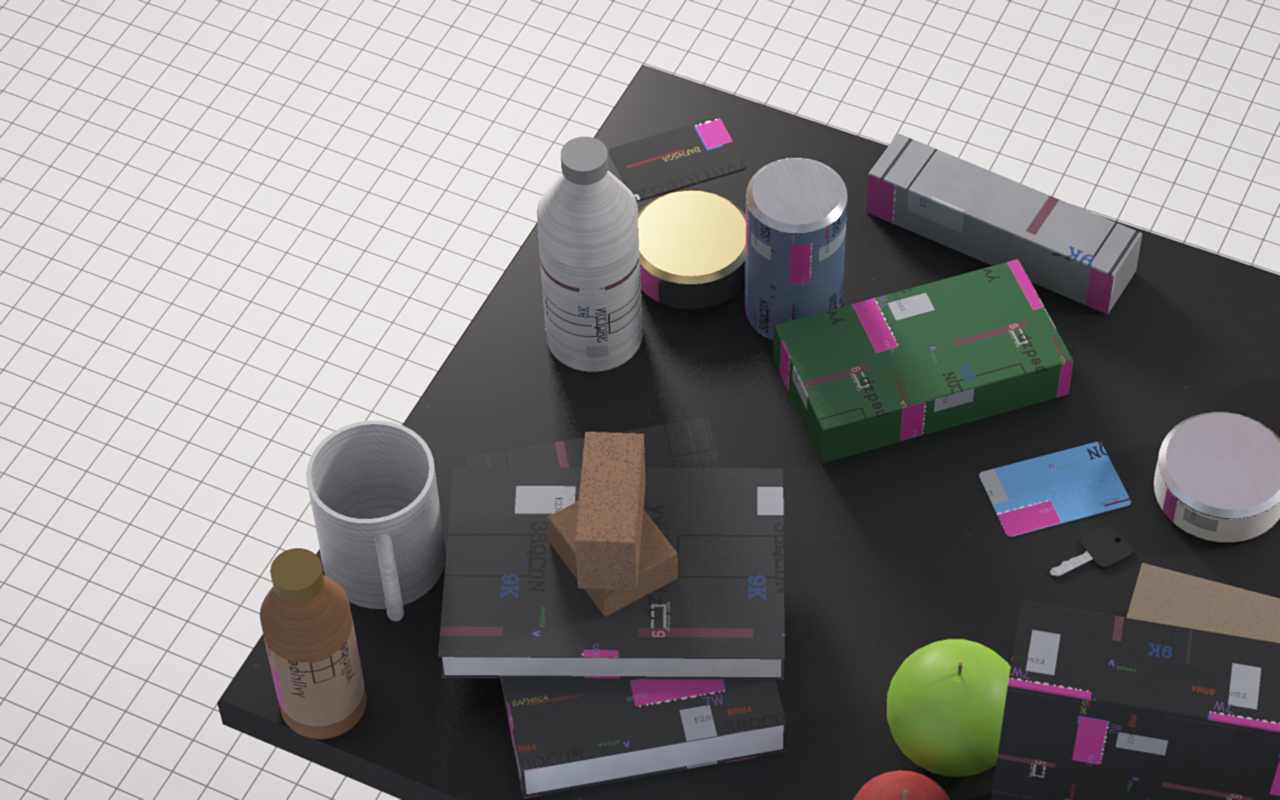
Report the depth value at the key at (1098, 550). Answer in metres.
1.84 m
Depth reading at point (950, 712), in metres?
1.69 m
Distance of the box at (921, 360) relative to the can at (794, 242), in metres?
0.12 m
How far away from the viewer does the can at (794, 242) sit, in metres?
1.87 m
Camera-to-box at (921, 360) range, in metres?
1.90 m
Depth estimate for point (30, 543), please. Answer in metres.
2.78 m
